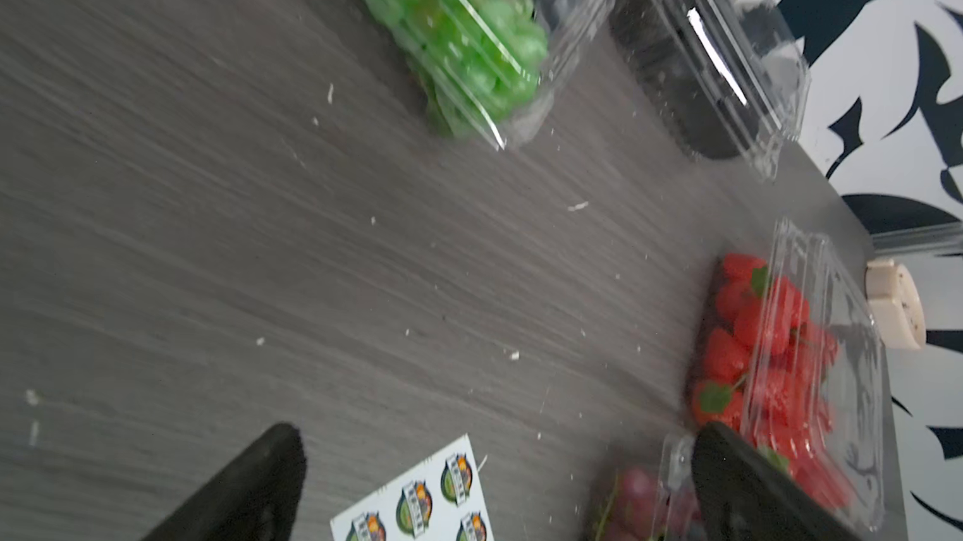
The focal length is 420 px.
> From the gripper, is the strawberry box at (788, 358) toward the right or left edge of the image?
Right.
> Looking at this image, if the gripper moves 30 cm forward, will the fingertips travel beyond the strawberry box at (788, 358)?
Yes.
